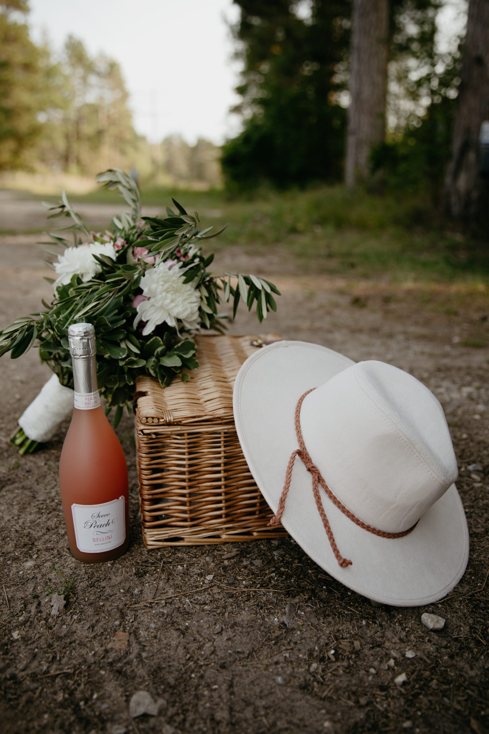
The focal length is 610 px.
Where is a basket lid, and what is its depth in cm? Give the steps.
Position in the image: (199, 385)
Edge pixels: (138, 426), (275, 334)
Size in pixels = sqrt((275 - 138)^2 + (426 - 334)^2) = 165 px
True size: about 22.7 cm
Depth = focal length * true size / size in pixels = 610 * 22.7 / 165 = 83.9 cm
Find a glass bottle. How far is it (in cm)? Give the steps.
Position in the image: (92, 465)
Edge pixels: (81, 324), (101, 561)
Size in pixels = sqrt((101 - 81)^2 + (561 - 324)^2) = 238 px
True size: about 29.3 cm
Depth = focal length * true size / size in pixels = 610 * 29.3 / 238 = 75.1 cm
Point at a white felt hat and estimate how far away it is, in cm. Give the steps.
Position in the image: (356, 469)
Edge pixels: (266, 348), (449, 590)
Size in pixels = sqrt((449 - 266)^2 + (590 - 348)^2) = 303 px
True size: about 35.8 cm
Depth = focal length * true size / size in pixels = 610 * 35.8 / 303 = 72.1 cm
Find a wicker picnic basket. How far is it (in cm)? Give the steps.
Position in the image: (198, 453)
Edge pixels: (196, 543), (199, 336)
Size in pixels = sqrt((199 - 196)^2 + (543 - 336)^2) = 207 px
True size: about 27.9 cm
Depth = focal length * true size / size in pixels = 610 * 27.9 / 207 = 82.2 cm
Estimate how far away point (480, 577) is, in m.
0.819
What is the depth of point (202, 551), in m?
0.847
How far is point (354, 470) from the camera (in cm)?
70.9
